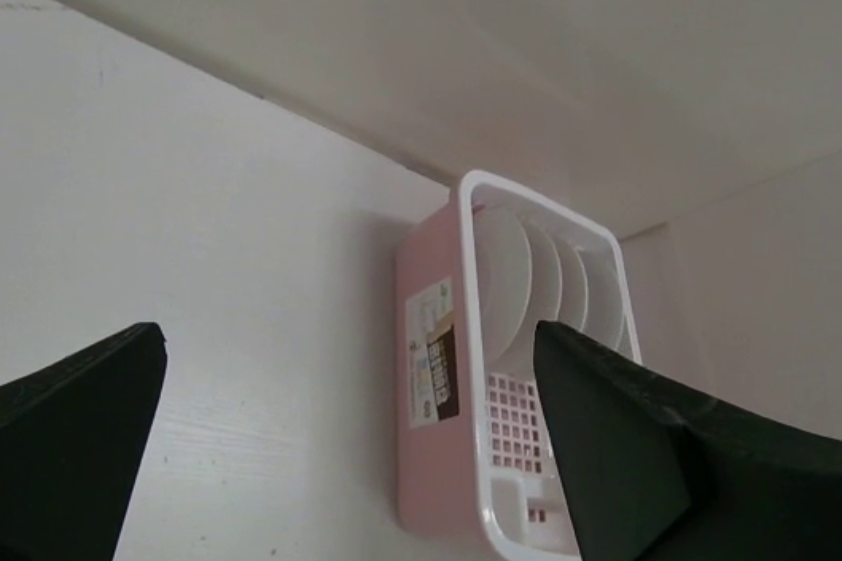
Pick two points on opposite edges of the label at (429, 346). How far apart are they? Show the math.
Physical size ≈ 14.8 cm
Endpoints: (426, 287), (434, 422)
Apparent size = √((434 - 426)² + (422 - 287)²) = 135 px
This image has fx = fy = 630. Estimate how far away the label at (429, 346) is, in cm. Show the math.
Distance = focal length · physical size / apparent size = 630 · 14.8 / 135 = 69.1 cm
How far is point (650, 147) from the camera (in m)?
0.841
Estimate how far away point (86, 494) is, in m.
0.111
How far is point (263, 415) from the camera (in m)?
0.593
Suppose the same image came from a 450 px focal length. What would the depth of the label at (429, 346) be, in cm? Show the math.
Distance = focal length · physical size / apparent size = 450 · 14.8 / 135 = 49.3 cm
